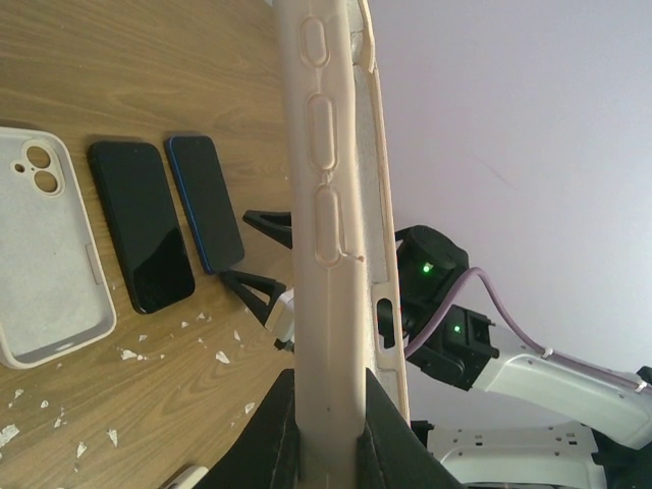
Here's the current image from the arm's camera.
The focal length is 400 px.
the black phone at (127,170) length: 6in
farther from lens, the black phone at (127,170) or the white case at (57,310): the black phone
